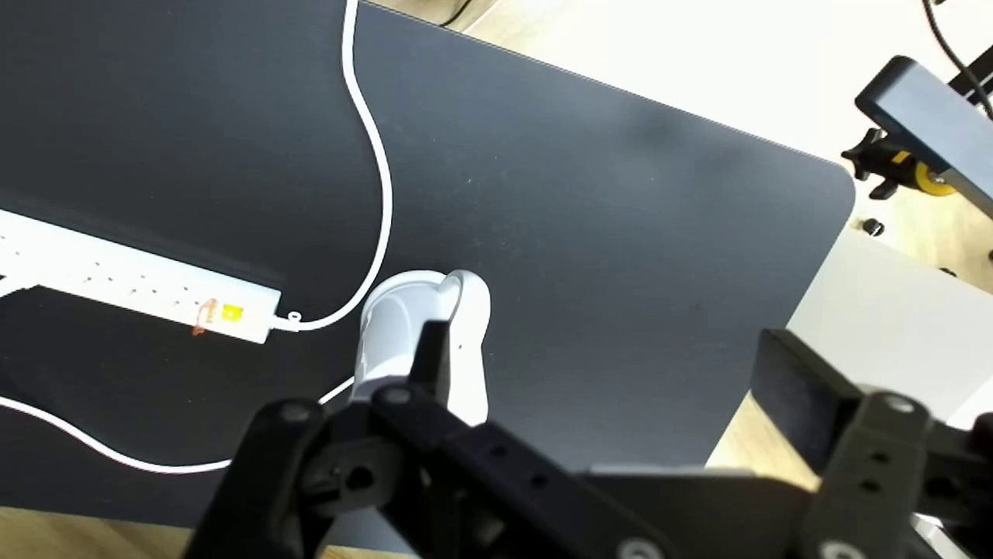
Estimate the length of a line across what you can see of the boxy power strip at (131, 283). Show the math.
Physical size ≈ 6.1 cm
Edges: (124, 307), (141, 250)
Size in the image = √((141 − 124)² + (307 − 250)²) = 59 px
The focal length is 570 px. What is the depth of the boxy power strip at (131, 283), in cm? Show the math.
Distance = focal length × physical size ÷ size in the image = 570 × 6.1 ÷ 59 = 58.9 cm
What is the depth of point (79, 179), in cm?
55.8
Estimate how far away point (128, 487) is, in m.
0.718
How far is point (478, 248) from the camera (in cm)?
64.1
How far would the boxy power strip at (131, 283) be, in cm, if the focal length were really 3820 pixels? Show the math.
Distance = focal length × physical size ÷ size in the image = 3820 × 6.1 ÷ 59 = 394.9 cm
